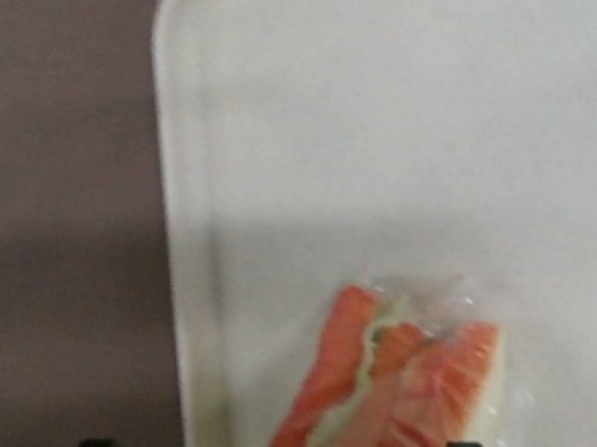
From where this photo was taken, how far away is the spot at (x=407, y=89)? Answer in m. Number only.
0.235
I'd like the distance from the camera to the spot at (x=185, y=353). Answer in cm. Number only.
25.3
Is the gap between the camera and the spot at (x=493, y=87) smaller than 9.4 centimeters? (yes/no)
no
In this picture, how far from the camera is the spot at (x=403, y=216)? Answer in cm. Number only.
23.9
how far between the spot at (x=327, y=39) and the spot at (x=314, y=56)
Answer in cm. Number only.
0.6
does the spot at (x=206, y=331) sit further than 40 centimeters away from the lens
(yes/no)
no
